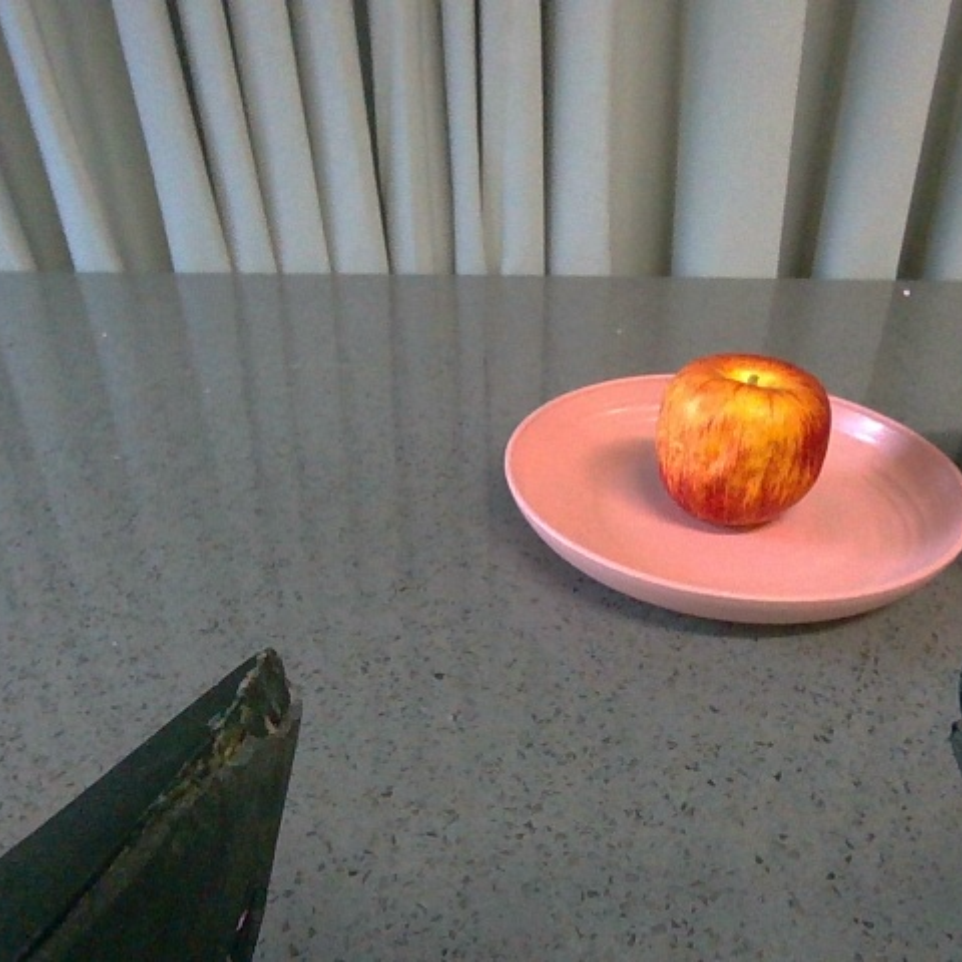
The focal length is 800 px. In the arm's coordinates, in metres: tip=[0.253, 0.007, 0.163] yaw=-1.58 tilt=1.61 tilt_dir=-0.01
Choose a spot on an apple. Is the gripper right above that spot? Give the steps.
Apple: pixel (740, 439)
Spot straight below the gripper: below the image
Offset right in the image ~ 0.068 m
Offset up in the image ~ 0.196 m
Image right, in the arm's axes = (cos(yaw), sin(yaw)) = (cos(-1.58), sin(-1.58)) = (-0.009, -1.000)
Image up, in the arm's axes = (-sin(yaw), cos(yaw)) = (1.000, -0.009)
Move = offset right * image right + offset up * image up = 0.068 * (-0.009, -1.000) + 0.196 * (1.000, -0.009) = (0.195, -0.070) m
Goal = tip + move = (0.253, 0.007) + (0.195, -0.070) = (0.448, -0.063) m
Distance to move = sqrt(0.195**2 + (-0.070)**2) = 0.207 m
Lined up (within 0.02 m)? 0.207 >= 0.02, so no
